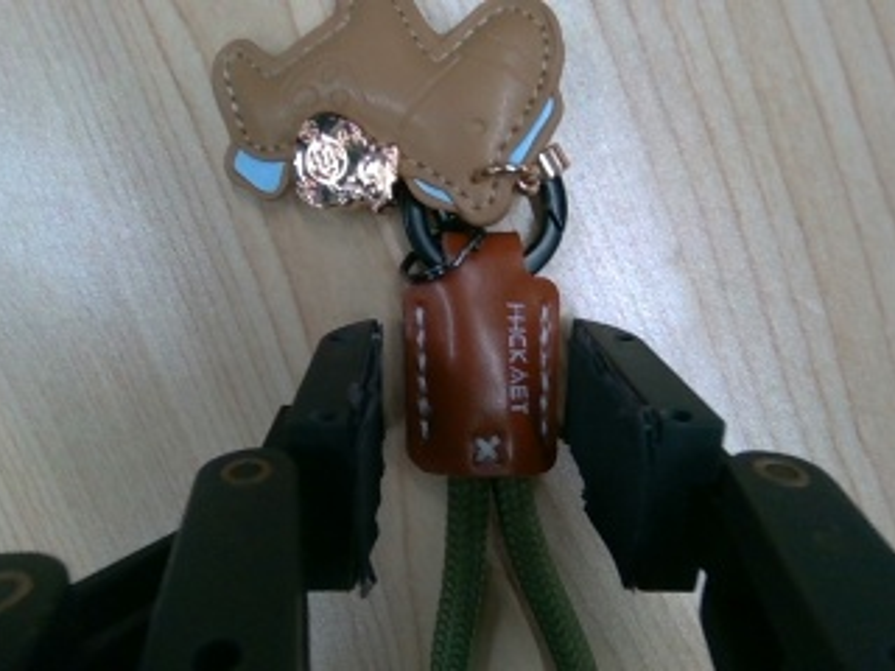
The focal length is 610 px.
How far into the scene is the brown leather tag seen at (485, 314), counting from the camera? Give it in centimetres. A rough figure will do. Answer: 10 cm
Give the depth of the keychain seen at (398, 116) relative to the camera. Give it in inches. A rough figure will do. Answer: 4 in
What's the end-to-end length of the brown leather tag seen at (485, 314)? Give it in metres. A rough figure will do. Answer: 0.04 m
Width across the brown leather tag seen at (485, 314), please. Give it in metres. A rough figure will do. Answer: 0.02 m
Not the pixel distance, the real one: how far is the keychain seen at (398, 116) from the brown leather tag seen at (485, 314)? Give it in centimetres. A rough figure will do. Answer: 3 cm
